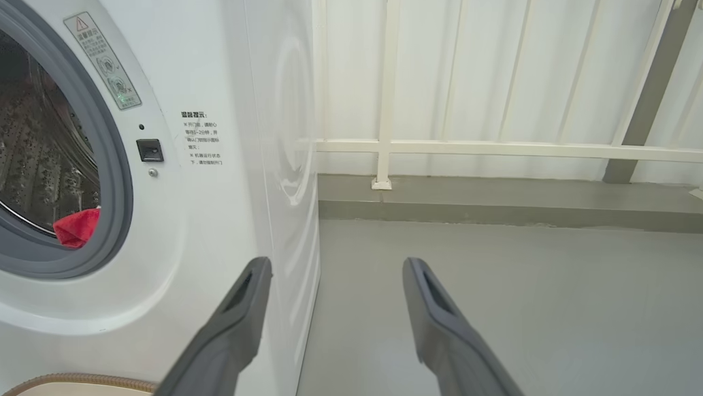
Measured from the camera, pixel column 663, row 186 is 4.4 ft away.
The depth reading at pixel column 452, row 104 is 4.1 ft.
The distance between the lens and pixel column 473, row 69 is 4.0 ft.
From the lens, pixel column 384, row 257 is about 3.3 ft away.
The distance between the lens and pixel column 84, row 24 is 0.9 ft.
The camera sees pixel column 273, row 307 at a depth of 1.3 ft.
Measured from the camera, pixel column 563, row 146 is 4.0 ft away.
